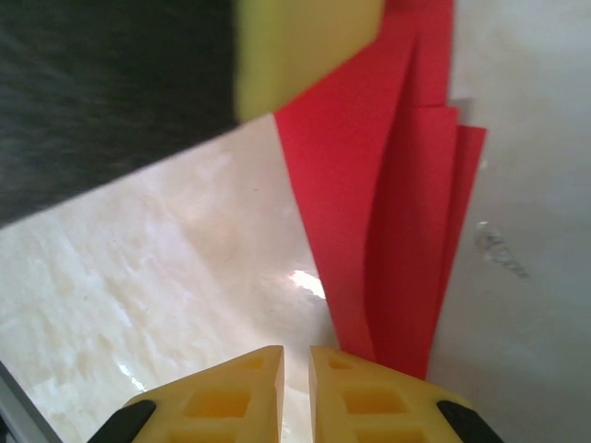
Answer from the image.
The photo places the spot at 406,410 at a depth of 2.5 inches.
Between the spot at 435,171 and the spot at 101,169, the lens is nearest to the spot at 101,169.
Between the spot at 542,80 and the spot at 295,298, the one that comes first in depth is the spot at 542,80.
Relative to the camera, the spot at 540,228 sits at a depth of 2.7 inches.
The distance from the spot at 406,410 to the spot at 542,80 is 2.5 inches.
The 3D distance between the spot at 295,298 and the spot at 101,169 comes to 2.8 inches.
